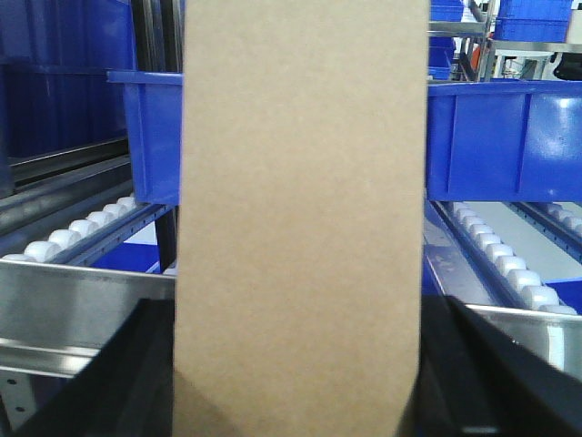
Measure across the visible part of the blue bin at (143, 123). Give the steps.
Actual size ≈ 16.9 cm
Edge pixels: (142, 201), (145, 72)
Size in pixels = √((145 - 142)² + (201 - 72)²) = 129 px
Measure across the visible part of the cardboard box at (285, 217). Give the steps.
Actual size ≈ 4.8 cm
Edge pixels: (180, 214), (422, 222)
Size in pixels = √((422 - 180)² + (222 - 214)²) = 242 px
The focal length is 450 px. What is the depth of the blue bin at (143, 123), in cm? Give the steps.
Distance = focal length · actual size / size in pixels = 450 · 16.9 / 129 = 59.0 cm
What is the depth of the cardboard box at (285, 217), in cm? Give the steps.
Distance = focal length · actual size / size in pixels = 450 · 4.8 / 242 = 8.9 cm
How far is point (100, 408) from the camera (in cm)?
7.0
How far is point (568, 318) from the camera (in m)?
0.341
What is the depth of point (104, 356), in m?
0.086
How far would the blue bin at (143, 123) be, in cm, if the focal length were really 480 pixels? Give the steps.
Distance = focal length · actual size / size in pixels = 480 · 16.9 / 129 = 62.9 cm
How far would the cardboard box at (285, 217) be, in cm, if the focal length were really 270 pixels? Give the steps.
Distance = focal length · actual size / size in pixels = 270 · 4.8 / 242 = 5.4 cm
